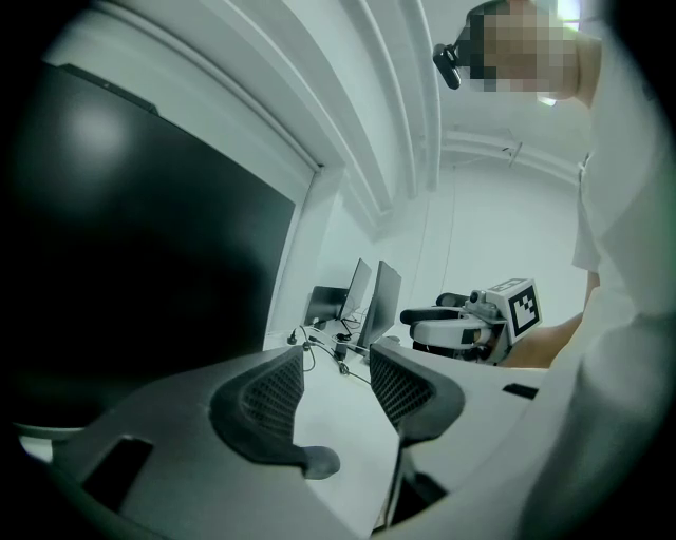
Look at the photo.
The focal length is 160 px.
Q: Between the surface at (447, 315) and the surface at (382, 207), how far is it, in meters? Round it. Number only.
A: 1.70
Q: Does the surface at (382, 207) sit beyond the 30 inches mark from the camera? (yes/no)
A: Yes
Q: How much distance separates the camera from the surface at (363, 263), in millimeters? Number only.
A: 971
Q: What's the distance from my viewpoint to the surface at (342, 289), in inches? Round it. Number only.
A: 46
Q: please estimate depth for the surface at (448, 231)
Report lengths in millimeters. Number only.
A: 1423
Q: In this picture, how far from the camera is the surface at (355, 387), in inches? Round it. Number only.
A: 18
